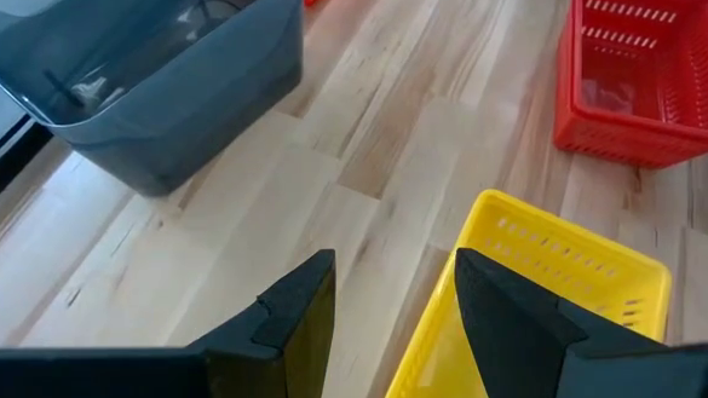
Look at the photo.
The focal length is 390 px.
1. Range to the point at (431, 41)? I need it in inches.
14.8 in, roughly.
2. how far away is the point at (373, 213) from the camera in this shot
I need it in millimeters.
I'd say 298 mm.
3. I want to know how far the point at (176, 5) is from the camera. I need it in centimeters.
36.2 cm or so.
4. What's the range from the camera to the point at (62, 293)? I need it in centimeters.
Estimated at 27.4 cm.
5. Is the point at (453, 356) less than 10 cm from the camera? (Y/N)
N
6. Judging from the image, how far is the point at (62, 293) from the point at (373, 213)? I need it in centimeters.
About 22.5 cm apart.
